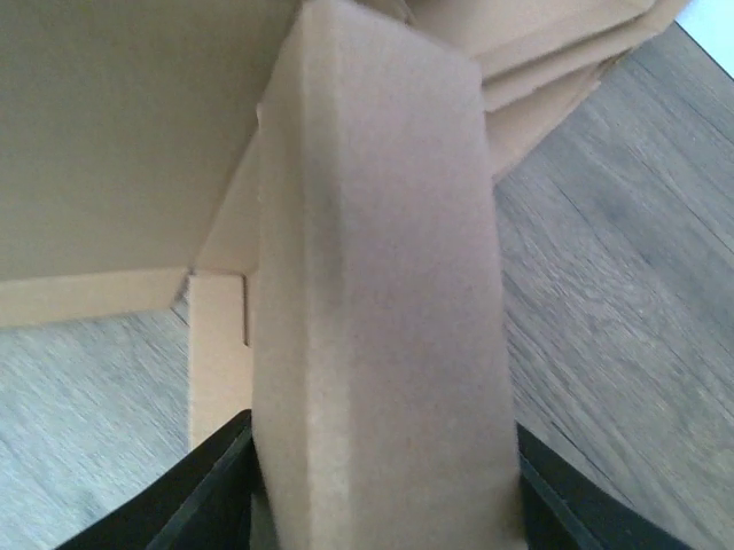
Could you estimate how far pixel (452, 519) is from the camera? -> About 6 cm.
Next, the distance between pixel (247, 342) and pixel (709, 523). -> About 33 cm.
Identify the one closer to the camera: pixel (344, 417) or pixel (616, 63). -> Pixel (344, 417).
Report the point-to-point distance between pixel (452, 519) and pixel (54, 319). -> About 24 cm.
What distance separates pixel (616, 63) from pixel (211, 384)? -> About 43 cm.
From the camera's point of view, is pixel (211, 384) more than 10 cm away? True or false? -> True.
